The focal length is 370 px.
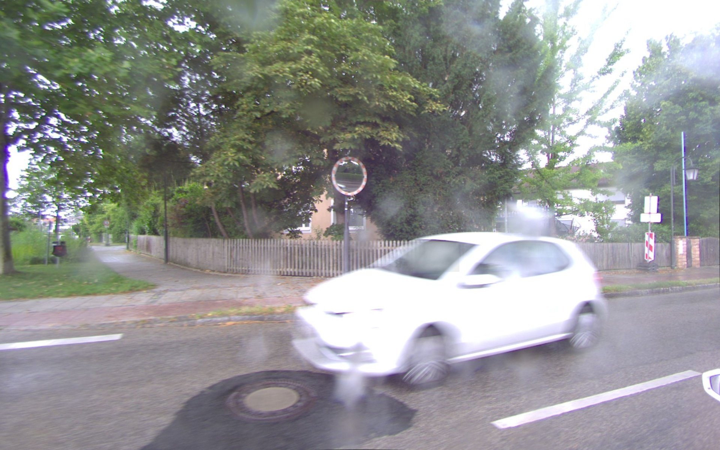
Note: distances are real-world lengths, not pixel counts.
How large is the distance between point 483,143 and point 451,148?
82 cm

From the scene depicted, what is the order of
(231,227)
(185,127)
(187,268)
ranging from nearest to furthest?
(185,127) < (187,268) < (231,227)

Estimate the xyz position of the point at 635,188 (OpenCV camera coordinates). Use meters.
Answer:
(16.95, -2.33, 22.96)

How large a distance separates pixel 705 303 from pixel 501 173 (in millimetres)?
5202

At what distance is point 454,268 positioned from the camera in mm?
4190

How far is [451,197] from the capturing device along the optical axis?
10.4 meters

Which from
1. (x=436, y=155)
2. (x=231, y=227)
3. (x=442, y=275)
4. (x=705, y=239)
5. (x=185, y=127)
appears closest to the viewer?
(x=442, y=275)

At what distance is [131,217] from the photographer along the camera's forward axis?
81.7 feet

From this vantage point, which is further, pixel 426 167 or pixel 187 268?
pixel 187 268

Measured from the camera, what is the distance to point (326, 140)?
384 inches

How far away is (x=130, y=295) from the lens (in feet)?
23.9

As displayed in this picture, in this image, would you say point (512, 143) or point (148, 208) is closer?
point (512, 143)

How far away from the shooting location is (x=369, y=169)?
33.3ft

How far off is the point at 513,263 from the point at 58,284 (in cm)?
954

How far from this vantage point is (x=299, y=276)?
9726 millimetres

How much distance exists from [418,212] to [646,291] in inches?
233

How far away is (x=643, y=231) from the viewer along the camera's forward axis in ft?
48.9

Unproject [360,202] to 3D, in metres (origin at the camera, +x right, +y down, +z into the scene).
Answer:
(-0.08, -0.74, 11.44)

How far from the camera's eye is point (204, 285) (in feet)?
27.5

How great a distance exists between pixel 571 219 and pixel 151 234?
39006 millimetres

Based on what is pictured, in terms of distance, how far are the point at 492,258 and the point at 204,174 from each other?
663 centimetres

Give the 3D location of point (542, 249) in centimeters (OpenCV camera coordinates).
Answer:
(211, 25, 434)

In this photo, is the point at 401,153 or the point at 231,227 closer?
the point at 401,153
